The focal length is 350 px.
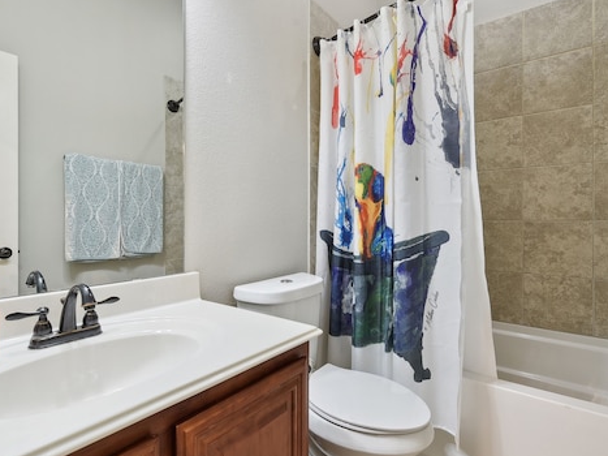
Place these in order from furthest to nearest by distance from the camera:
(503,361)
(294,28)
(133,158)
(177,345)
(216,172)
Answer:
(503,361) → (294,28) → (216,172) → (133,158) → (177,345)

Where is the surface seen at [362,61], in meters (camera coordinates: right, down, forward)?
(0.26, -0.73, 1.48)

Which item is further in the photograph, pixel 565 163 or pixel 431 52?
pixel 565 163

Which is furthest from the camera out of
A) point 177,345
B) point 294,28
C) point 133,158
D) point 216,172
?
point 294,28

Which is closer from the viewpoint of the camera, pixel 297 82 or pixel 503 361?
pixel 297 82

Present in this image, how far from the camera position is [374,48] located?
1.48m

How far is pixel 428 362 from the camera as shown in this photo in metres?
1.34

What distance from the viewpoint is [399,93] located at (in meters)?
1.34

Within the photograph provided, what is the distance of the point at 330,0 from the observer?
1.78m

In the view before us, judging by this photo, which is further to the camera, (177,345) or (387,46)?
(387,46)

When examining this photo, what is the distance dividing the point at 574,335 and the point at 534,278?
316 mm

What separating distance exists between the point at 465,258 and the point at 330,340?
71 cm

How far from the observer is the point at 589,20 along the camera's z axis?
1678mm

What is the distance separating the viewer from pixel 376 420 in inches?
41.8

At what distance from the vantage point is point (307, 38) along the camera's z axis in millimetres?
1632

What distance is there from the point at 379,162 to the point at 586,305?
4.30 ft

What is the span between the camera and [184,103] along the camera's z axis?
1110 millimetres

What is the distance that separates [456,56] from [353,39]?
0.48 metres

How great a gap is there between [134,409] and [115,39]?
3.17ft

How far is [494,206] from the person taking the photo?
1.98m

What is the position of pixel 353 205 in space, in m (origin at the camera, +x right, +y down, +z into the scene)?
(0.21, -0.10, 1.50)

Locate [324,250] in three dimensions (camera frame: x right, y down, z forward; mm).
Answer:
(96, 103, 1624)

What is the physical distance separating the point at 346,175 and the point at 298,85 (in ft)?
1.60
